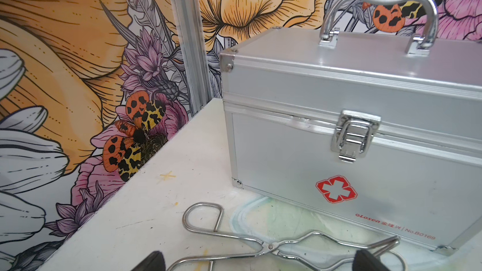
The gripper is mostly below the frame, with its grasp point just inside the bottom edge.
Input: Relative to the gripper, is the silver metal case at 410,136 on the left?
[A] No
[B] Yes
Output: [A]
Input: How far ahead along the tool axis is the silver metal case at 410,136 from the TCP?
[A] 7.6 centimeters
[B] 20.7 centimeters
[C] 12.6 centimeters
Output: [A]
